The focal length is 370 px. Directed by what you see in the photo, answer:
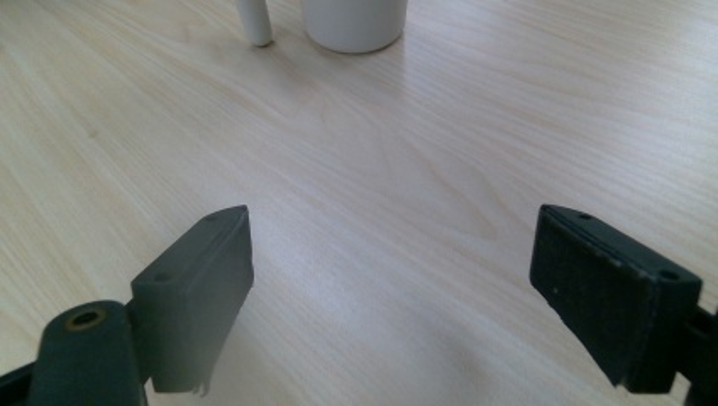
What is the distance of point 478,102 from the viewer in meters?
0.213

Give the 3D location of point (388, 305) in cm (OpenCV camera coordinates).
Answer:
(1.3, 4.2, 15.0)

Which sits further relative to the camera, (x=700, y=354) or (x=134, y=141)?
(x=134, y=141)

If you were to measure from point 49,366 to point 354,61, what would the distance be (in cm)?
22.3

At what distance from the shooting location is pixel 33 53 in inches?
10.18

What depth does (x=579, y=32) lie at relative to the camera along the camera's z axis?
0.819 feet

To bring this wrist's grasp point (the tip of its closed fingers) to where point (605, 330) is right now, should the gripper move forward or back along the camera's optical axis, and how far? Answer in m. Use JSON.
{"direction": "back", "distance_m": 0.039}

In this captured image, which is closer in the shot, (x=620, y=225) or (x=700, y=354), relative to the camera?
(x=700, y=354)

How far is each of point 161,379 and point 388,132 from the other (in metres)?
0.161

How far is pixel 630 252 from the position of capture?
7.1 centimetres

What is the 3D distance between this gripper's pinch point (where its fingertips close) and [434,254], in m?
0.057

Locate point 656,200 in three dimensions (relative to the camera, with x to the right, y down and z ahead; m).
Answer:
(0.143, -0.002, 0.174)

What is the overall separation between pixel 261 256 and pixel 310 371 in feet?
0.177

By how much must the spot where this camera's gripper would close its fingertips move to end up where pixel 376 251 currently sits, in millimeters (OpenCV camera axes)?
(0, 13, 51)

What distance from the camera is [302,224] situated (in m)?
0.173

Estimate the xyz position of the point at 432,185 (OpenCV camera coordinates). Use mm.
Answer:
(37, -9, 182)

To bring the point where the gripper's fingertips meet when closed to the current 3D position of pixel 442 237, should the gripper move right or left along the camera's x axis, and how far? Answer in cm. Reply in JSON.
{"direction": "right", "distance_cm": 3.0}

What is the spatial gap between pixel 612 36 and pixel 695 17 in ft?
0.216

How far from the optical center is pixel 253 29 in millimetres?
238

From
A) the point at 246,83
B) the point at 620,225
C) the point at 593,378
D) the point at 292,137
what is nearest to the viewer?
the point at 593,378

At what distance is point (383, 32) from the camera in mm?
232

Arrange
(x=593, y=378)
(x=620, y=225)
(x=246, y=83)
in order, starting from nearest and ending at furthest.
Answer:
(x=593, y=378) → (x=620, y=225) → (x=246, y=83)

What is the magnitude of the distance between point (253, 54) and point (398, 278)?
0.594ft

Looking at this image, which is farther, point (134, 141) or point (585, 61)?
point (585, 61)

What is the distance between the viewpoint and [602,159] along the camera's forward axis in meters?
0.188

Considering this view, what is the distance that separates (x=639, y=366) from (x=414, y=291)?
9.1 cm

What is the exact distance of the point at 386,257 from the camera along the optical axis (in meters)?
0.162
